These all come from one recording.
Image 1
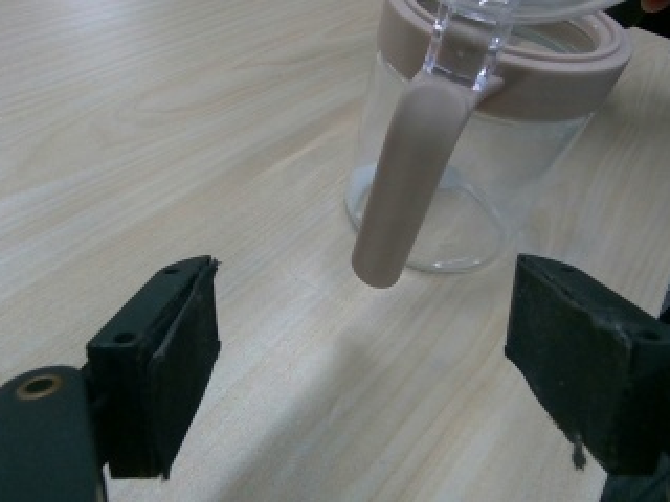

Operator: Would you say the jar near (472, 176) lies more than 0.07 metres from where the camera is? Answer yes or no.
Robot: yes
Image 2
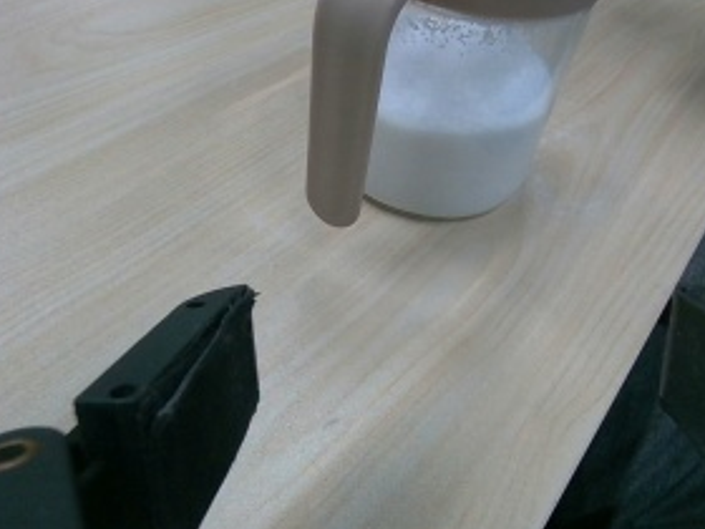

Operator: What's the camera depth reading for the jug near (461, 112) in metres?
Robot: 0.161
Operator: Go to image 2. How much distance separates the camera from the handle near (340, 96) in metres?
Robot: 0.129
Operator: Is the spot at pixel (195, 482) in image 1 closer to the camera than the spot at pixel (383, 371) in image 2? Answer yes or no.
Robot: yes
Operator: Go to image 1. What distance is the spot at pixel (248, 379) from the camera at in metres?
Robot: 0.150
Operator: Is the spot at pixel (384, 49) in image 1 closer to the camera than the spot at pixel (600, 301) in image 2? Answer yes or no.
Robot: yes
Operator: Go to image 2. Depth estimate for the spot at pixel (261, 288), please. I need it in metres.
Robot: 0.172
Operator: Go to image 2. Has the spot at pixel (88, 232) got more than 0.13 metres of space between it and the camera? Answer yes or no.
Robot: yes
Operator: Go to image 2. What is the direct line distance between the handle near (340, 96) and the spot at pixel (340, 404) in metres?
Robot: 0.080
